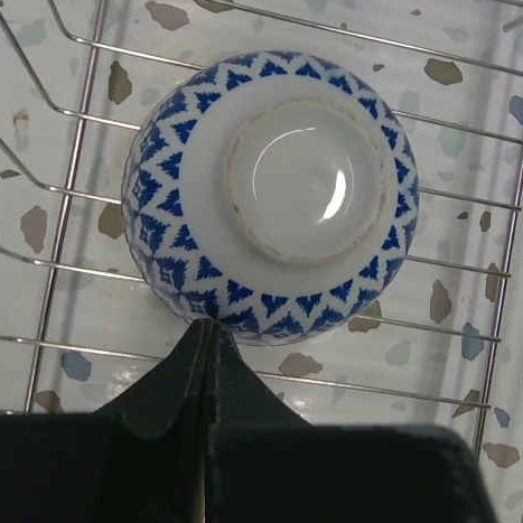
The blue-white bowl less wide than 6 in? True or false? true
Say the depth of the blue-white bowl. Estimated at 4.9 in.
